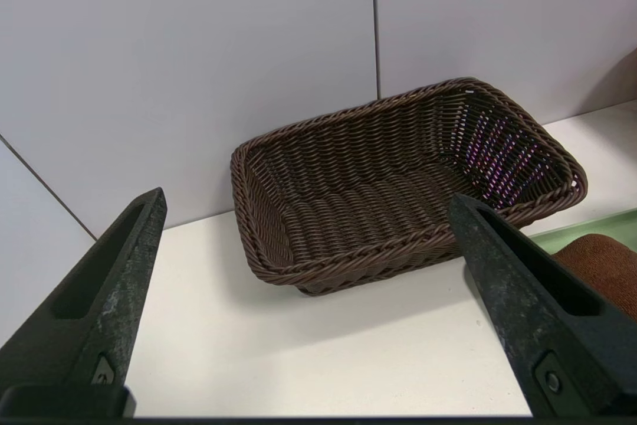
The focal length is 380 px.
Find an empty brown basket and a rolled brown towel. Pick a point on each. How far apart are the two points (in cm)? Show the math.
Empty brown basket: at (371, 248), depth ≈ 31.0 cm
Rolled brown towel: at (607, 271), depth ≈ 29.2 cm
Gap in the image plane ≈ 18.0 cm
Depth gap = 31.0 - 29.2 = 1.8 cm
Distance = sqrt(gap in the image plane^2 + depth gap^2) = sqrt(18.0^2 + 1.8^2) = 18.1 cm
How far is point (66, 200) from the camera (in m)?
0.470
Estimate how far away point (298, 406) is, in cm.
33.8
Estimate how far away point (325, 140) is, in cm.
44.1
